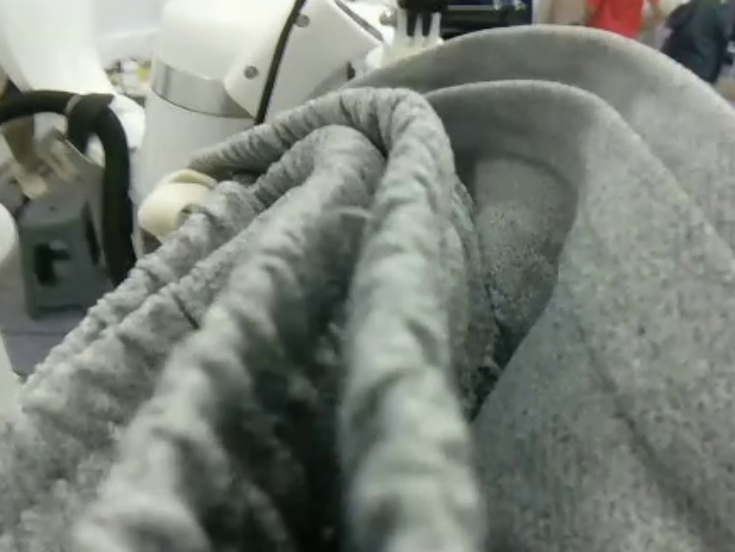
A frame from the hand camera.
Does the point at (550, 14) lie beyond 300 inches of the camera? nope
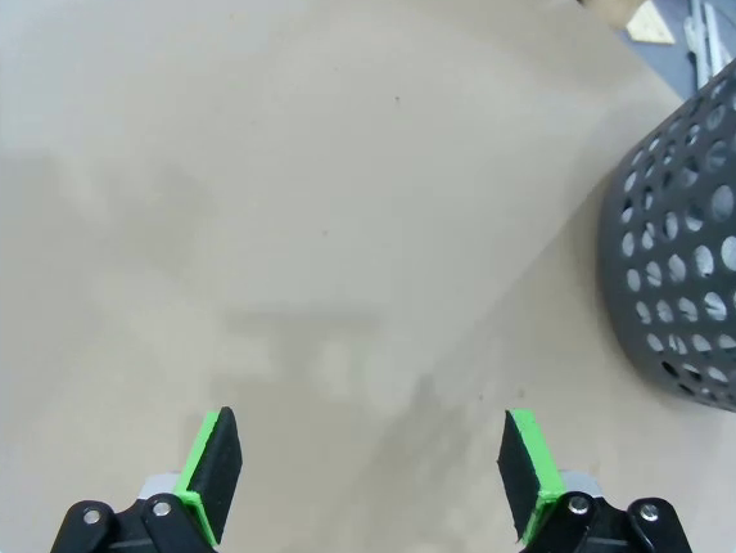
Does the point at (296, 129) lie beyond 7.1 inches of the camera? yep
